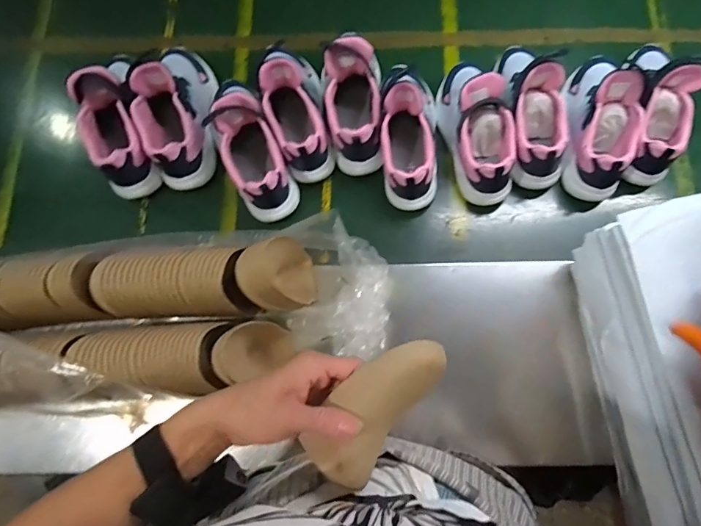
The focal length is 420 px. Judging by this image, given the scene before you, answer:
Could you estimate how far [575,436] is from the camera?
568 millimetres

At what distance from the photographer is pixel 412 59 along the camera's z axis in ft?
2.52

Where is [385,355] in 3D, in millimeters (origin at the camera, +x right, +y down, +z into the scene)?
(30, 75, 342)

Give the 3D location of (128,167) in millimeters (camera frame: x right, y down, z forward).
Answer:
(-299, -132, 627)

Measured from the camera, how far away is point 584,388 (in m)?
0.57

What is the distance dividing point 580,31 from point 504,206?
34.8 cm

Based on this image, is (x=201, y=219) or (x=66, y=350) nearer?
(x=66, y=350)

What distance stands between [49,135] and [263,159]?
1.165ft

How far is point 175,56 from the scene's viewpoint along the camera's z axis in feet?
2.23

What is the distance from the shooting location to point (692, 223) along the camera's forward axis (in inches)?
16.19

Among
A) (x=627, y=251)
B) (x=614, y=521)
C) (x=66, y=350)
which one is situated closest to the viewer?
(x=627, y=251)

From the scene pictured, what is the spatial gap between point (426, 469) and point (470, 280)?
0.29 m

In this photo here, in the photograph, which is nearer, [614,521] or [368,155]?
[368,155]

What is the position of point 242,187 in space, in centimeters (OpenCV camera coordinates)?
(-14.2, -10.2, 59.8)

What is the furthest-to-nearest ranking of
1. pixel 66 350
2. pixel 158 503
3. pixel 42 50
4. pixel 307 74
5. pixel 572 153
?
pixel 42 50, pixel 307 74, pixel 572 153, pixel 66 350, pixel 158 503

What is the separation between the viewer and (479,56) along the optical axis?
0.69m

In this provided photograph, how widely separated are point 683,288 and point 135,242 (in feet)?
2.04

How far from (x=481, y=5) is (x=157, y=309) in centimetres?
87.9

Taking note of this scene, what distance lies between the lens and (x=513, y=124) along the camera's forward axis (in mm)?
557

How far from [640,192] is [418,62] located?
451 millimetres

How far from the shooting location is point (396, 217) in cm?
63.2

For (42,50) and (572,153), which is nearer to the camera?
(572,153)

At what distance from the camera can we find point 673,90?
536 millimetres
